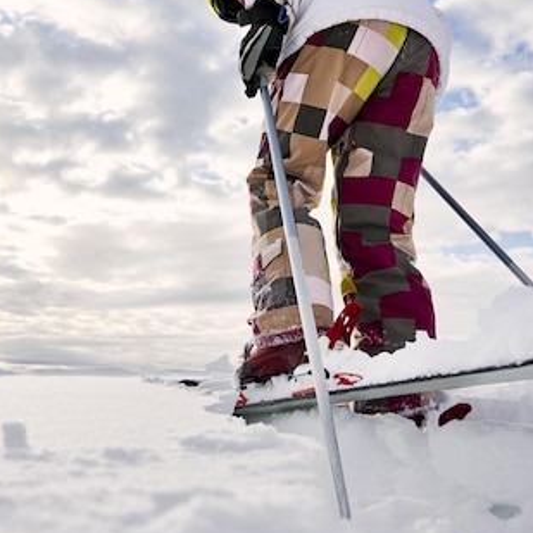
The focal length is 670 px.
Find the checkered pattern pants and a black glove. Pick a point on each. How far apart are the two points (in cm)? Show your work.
Checkered pattern pants: pixel (371, 180), depth ~ 164.3 cm
Black glove: pixel (263, 38), depth ~ 149.6 cm
Gap across the image ~ 41.0 cm
Depth gap = 164.3 - 149.6 = 14.7 cm
Total distance = sqrt(gap across the image**2 + depth gap**2) = sqrt(41.0**2 + 14.7**2) = 43.6 cm
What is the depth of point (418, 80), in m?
1.68
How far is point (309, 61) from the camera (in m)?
1.59
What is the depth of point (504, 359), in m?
0.99
